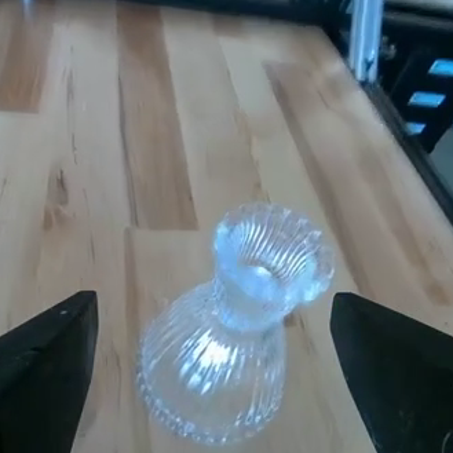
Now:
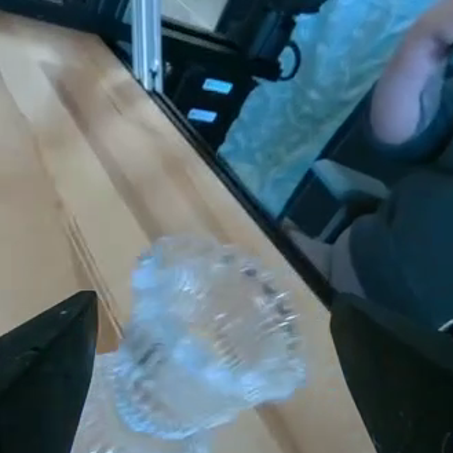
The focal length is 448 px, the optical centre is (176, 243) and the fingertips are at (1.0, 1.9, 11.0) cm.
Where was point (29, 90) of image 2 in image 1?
[250, 89]
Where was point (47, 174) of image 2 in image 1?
[253, 159]
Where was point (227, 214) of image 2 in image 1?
[412, 207]
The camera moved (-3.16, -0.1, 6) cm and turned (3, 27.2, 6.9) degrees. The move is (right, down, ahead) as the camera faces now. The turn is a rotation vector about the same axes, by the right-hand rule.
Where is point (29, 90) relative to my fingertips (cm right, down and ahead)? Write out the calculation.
Same point in image 1: (250, 89)
Lens distortion: small
Without the rotation = (250, 89) rotated by (-3, -27.2, -6.9) degrees = (14, 114)
Shift in y = 114 - 90 = 24 px
Pixels from centre = 114 - 243 = -129 px
Depth = (focal length * move down - pixels from centre * move ahead) / shift = (448 * (-0.1) - (-129) * 6) / 24 = (-44.8 - (-774)) / 24 = 729.2 / 24 = 30.4 cm
Right of the camera ≈ -10.1 cm
Down from the camera ≈ -10.5 cm
Offset = (right, down, depth) - fingertips = (-10.1, -10.5, 30.4) - (1.0, 1.9, 11.0) = (-11.1, -12.4, 19.4) cm
If I closed now, would that point be between the fingertips? no
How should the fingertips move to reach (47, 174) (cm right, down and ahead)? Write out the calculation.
Same point in image 1: (253, 159)
Lens distortion: small
Without the rotation = (253, 159) rotated by (-3, -27.2, -6.9) degrees = (26, 185)
Shift in x = 26 - 47 = -21 px
Pixels from centre = 26 - 176 = -150 px
Depth = (focal length * move right - pixels from centre * move ahead) / shift = (448 * (-3.16) - (-150) * 6) / (-21) = (-1415.68 - (-900)) / (-21) = -515.68 / (-21) = 24.6 cm
Right of the camera = (x - centre x) * depth / focal length = (47 - 176) * 24.6 / 448 = -7.1 cm
Down from the camera = (y - centre y) * depth / focal length = (174 - 243) * 24.6 / 448 = -3.8 cm
Offset = (right, down, depth) - fingertips = (-7.1, -3.8, 24.6) - (1.0, 1.9, 11.0) = (-8.1, -5.7, 13.6) cm
If I closed now, would that point be between the fingertips? no
